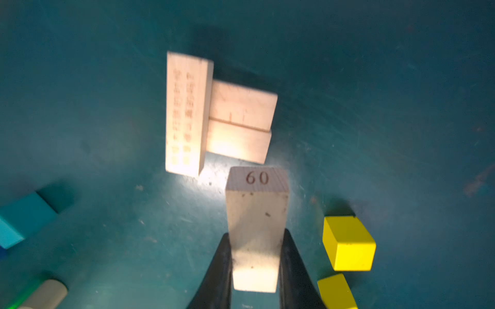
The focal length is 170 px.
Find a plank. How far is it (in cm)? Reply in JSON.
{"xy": [256, 189], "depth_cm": 6.3}
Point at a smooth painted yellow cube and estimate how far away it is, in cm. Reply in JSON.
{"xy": [349, 243], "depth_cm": 13.9}
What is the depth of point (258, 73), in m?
0.130
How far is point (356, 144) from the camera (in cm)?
14.4
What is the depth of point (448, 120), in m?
0.135
